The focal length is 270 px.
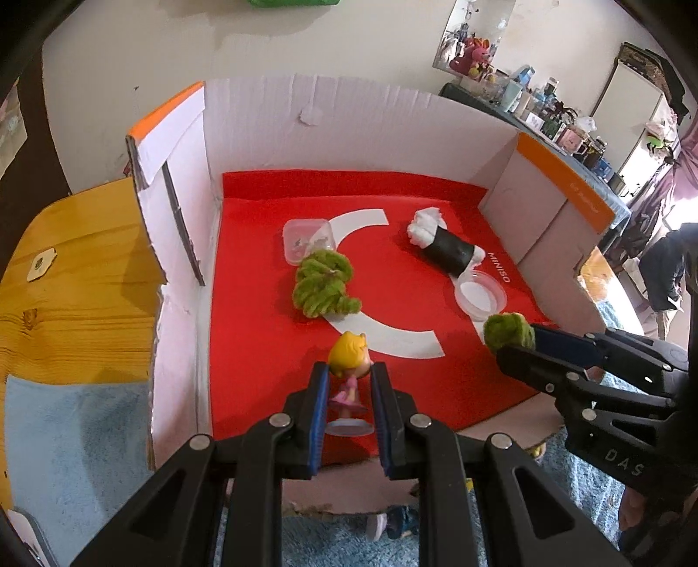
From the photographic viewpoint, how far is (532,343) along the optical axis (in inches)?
5.15

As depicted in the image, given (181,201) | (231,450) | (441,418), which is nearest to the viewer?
(231,450)

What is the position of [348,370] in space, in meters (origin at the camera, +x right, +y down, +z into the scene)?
(0.000, 0.030, 0.116)

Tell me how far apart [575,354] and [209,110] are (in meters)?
0.283

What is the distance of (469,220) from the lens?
9.55 inches

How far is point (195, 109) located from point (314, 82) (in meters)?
0.082

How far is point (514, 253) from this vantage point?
0.738 ft

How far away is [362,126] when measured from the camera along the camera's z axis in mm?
175

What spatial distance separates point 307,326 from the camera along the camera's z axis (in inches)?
5.98

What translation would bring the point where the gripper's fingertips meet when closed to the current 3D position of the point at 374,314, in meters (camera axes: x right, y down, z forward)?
(0.016, -0.028, 0.034)

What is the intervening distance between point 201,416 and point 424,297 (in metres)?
0.156

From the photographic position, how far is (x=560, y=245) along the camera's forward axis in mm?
174

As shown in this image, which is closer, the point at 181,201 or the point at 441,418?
the point at 181,201

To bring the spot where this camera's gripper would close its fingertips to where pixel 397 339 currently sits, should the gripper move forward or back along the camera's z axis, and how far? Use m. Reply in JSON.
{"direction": "forward", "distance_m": 0.027}

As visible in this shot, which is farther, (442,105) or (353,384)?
(442,105)

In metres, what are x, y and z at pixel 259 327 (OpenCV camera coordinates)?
(-0.051, 0.014, 0.146)

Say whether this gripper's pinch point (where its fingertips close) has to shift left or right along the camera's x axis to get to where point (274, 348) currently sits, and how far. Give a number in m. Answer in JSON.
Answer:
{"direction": "left", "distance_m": 0.041}

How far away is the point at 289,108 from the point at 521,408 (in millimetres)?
251

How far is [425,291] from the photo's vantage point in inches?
7.22

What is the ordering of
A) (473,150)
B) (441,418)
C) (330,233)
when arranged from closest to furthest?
(441,418)
(330,233)
(473,150)

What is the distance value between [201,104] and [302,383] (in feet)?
0.600

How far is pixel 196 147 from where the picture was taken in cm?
12.7

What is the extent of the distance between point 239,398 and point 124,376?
8.2cm

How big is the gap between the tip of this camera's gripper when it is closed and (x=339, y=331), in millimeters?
30

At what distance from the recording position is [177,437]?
0.272 feet

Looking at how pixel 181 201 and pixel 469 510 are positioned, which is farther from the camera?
pixel 181 201

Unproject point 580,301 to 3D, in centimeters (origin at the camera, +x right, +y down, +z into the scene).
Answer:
(18.8, -0.1, 15.8)
